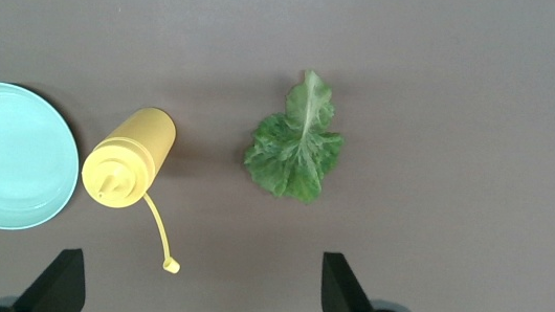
[request] How far off are the gripper fingertips from the yellow mustard bottle?
A. 657 mm
B. 377 mm
C. 1144 mm
D. 217 mm
[reply] D
[request] Is the green lettuce leaf sitting left or right of the fingertips?
A. right
B. left
[reply] A
[request] how far forward along the tool axis is the green lettuce leaf relative to the finger tips
A. 946 mm
B. 351 mm
C. 576 mm
D. 1553 mm
[reply] B
